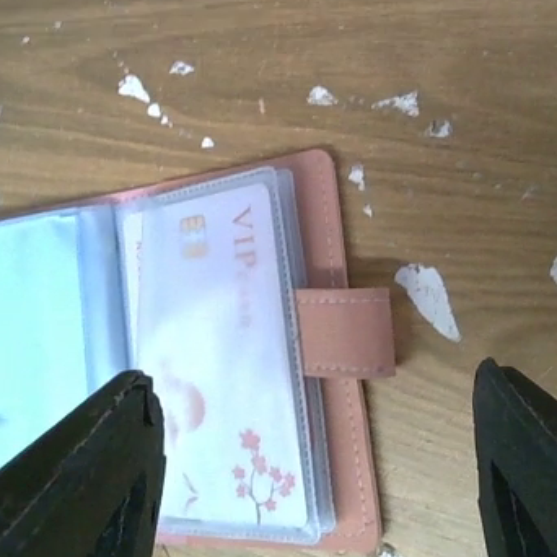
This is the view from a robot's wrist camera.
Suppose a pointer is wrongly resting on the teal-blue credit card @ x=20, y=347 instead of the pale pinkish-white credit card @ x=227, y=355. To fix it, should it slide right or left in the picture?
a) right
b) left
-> a
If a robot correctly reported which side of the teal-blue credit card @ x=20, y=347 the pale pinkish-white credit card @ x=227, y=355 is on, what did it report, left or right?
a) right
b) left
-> a
